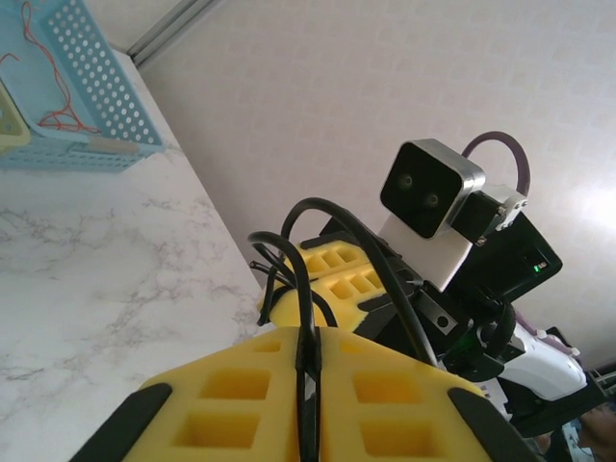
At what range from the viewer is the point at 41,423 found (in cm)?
31.1

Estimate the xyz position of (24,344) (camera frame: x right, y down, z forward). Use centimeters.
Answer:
(-25.0, 10.1, 32.9)

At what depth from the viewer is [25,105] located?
1.514 ft

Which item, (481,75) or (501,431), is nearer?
(501,431)

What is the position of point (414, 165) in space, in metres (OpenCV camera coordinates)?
(0.056, -0.034, 0.196)

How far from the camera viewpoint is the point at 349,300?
0.167 m

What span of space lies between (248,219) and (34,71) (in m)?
0.444

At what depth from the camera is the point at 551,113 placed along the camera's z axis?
2.091 feet

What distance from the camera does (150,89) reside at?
33.22 inches

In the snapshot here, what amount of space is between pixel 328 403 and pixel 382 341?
6.11 inches

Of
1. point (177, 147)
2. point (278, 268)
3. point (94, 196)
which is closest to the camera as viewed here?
point (278, 268)

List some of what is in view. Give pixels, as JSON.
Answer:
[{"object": "black cable", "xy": [306, 289]}]

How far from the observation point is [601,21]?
1.979 feet

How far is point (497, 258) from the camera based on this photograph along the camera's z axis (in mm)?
249

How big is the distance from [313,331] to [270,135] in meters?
0.738

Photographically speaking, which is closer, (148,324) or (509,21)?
(148,324)

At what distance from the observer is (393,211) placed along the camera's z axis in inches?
8.35

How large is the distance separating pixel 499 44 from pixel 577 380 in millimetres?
544
